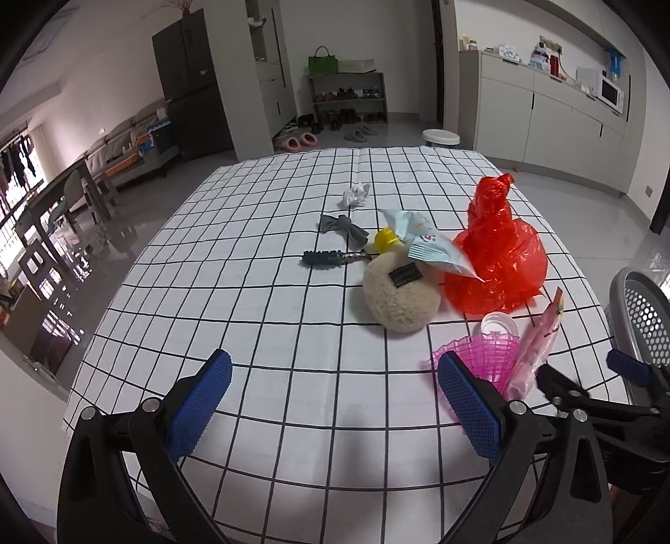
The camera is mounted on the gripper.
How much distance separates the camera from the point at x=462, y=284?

Approx. 215 millimeters

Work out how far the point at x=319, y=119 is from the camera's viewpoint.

Approx. 2421 millimeters

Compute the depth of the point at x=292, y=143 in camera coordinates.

Approx. 1925 millimeters

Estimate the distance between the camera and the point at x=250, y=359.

Approx. 212 millimeters

